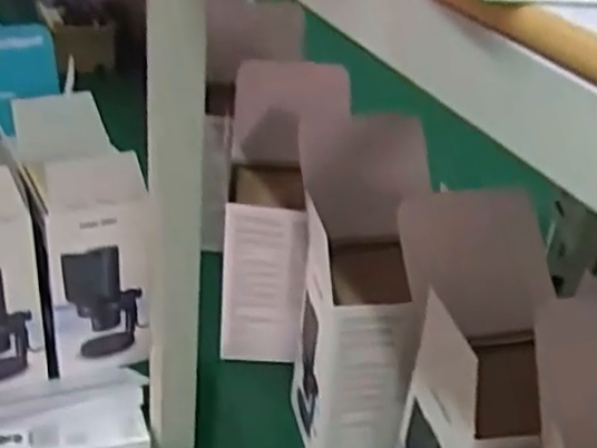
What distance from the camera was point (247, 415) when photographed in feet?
3.244

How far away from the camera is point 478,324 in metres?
0.824

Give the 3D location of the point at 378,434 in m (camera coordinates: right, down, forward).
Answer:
(0.085, 0.225, 0.884)

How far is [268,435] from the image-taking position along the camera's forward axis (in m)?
0.980

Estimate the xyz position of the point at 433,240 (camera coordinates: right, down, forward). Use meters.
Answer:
(0.130, 0.015, 0.793)

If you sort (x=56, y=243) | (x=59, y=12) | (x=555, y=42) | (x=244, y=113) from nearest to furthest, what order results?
(x=555, y=42)
(x=56, y=243)
(x=244, y=113)
(x=59, y=12)

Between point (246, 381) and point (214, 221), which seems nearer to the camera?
point (246, 381)

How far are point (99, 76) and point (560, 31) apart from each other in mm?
1521

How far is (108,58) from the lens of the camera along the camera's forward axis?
1.665 meters

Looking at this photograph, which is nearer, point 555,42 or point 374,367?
point 555,42

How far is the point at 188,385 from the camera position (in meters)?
0.898

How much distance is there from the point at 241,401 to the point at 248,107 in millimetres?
402

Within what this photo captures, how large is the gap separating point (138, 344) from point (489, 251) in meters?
0.458

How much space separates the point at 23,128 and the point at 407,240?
0.467 meters

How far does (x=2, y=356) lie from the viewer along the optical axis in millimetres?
909

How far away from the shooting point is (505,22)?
1.025 ft

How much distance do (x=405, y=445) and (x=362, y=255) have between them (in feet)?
0.625

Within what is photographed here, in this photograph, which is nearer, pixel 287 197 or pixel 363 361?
pixel 363 361

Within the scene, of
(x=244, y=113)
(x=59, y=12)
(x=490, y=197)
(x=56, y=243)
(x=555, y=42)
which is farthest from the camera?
(x=59, y=12)

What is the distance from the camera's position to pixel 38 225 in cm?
85.7

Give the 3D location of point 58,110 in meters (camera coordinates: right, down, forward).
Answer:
(-0.279, -0.131, 0.942)

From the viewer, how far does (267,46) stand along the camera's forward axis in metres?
1.069

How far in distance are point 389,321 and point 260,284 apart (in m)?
0.230
